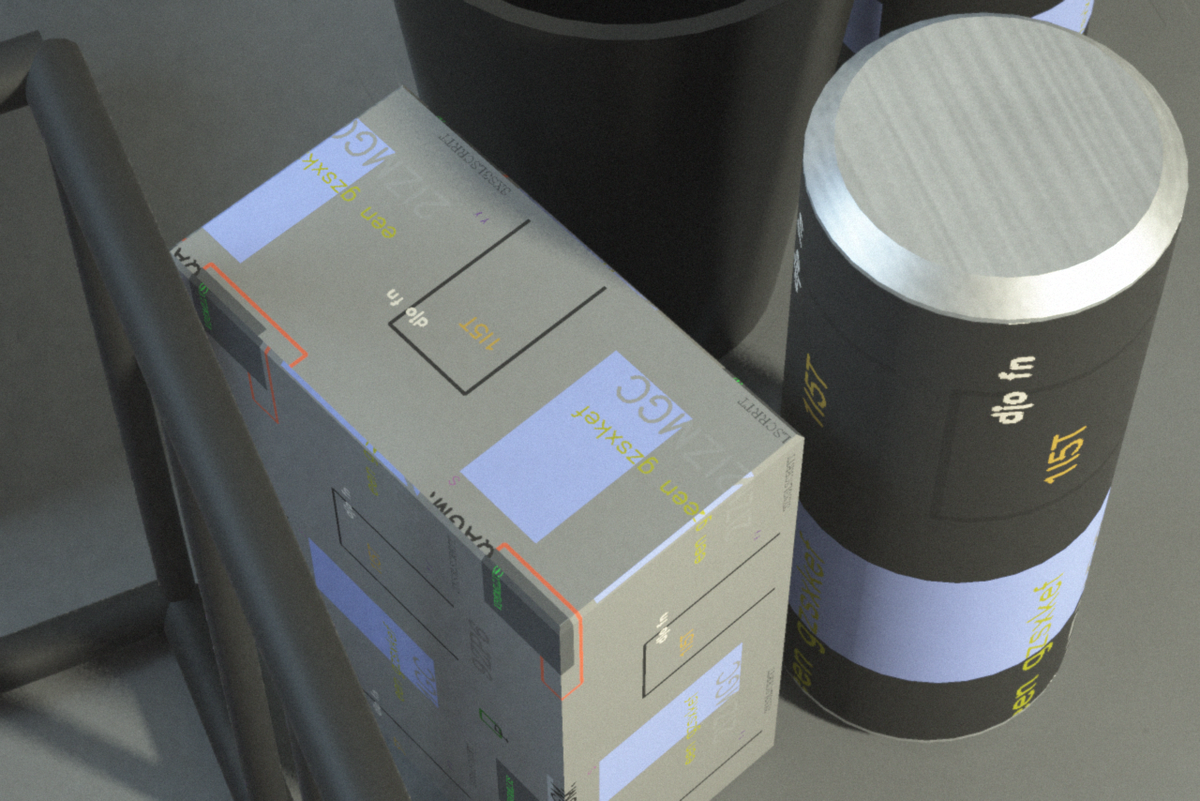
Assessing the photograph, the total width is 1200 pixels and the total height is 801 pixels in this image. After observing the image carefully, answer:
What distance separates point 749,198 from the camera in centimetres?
50.6

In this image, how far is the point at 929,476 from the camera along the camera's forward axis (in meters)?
0.44

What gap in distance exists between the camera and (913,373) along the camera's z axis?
1.377 ft

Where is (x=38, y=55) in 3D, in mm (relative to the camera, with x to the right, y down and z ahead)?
(-73, -45, 396)

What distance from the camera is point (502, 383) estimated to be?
435 millimetres

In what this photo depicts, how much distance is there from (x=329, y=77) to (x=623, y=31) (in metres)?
0.15

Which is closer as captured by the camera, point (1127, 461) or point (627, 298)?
point (627, 298)

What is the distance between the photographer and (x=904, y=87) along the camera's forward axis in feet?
1.38

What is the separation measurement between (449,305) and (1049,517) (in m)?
0.10

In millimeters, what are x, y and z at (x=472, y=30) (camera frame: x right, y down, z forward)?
(-19, -56, 462)

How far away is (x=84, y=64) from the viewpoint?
39.8 centimetres

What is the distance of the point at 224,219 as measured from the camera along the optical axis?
1.481 feet

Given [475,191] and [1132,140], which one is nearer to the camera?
[1132,140]

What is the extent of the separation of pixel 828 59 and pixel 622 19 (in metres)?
0.08

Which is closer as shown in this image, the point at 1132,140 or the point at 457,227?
the point at 1132,140

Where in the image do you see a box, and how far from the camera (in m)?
[504,473], 0.427 m

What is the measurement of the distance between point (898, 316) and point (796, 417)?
5.0 cm

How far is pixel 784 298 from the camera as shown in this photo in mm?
564
